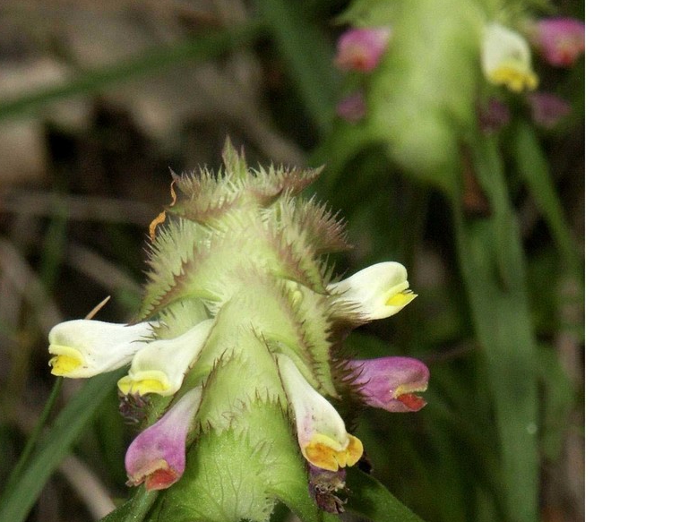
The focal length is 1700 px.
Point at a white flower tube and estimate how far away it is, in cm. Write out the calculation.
Pixel: (317, 423)
Edge pixels: (277, 355), (343, 466)
Size in the image = √((343 − 277)² + (466 − 355)²) = 129 px
Real size ≈ 1.1 cm
Depth = focal length × real size / size in the image = 1700 × 1.1 / 129 = 14.5 cm
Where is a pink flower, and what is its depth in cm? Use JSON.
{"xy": [163, 446], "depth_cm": 15.1}
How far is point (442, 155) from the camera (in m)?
0.234
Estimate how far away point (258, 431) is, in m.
0.157
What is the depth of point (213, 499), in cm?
15.8
